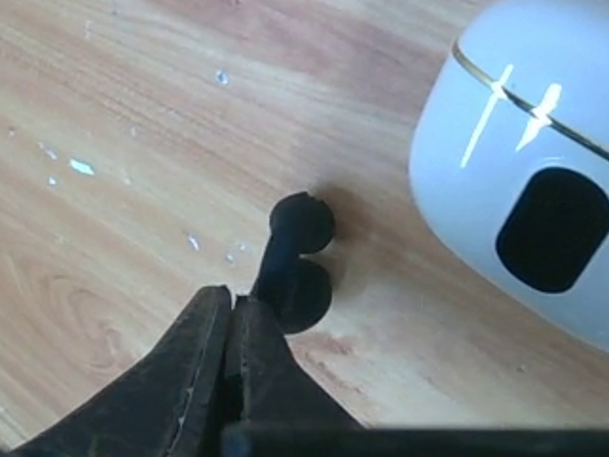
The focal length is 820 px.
Check whether the distance from the camera to pixel [566, 177] is below 0.2 meters. (yes/no)
yes
Which of pixel [33, 401] and pixel [437, 192] is the camera farther from?
In this photo, of pixel [33, 401] and pixel [437, 192], the more distant one is pixel [33, 401].
Looking at this photo, what's the depth of pixel [215, 421]?
Pixel [215, 421] appears at a camera distance of 0.087 meters.
Say the depth of pixel [547, 38].
In camera coordinates, pixel [547, 38] has a depth of 0.104 meters.
How much further away from here is pixel [86, 133] than pixel [551, 211]?
The camera's distance to pixel [86, 133] is greater than its distance to pixel [551, 211] by 0.084 meters.
Estimate the distance that separates pixel [547, 38] and pixel [551, 211].
In the real scene, pixel [547, 38] and pixel [551, 211] are separated by 0.023 meters, point to point.
If you stretched a string from pixel [437, 192] straight to pixel [215, 421], how long would it be?
Measured in 3D, the distance from pixel [437, 192] to pixel [215, 421] is 0.051 meters.
Please compute the straight-line distance between pixel [86, 133] and pixel [33, 401].
The distance separating pixel [86, 133] and pixel [33, 401] is roughly 0.100 meters.
